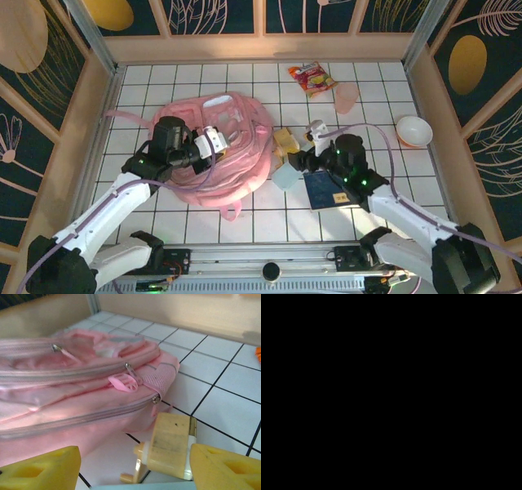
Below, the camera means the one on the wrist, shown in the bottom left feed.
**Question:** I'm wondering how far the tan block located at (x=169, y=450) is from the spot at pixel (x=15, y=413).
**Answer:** approx 18.3 cm

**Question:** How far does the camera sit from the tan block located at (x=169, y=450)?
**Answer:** Approximately 21.4 cm.

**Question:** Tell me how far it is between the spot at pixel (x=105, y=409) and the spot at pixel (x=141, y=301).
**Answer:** Best guess: 57.4 cm.

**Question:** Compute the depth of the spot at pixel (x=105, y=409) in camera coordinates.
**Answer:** The camera is 19.1 cm from the spot at pixel (x=105, y=409).

